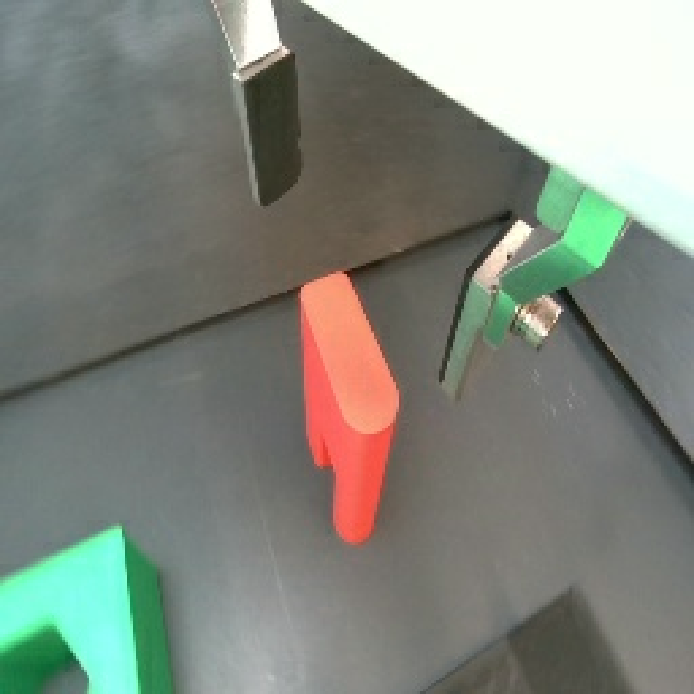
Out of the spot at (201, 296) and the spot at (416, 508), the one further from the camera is the spot at (201, 296).
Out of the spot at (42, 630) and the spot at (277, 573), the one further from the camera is the spot at (277, 573).
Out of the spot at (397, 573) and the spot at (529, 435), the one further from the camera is the spot at (529, 435).
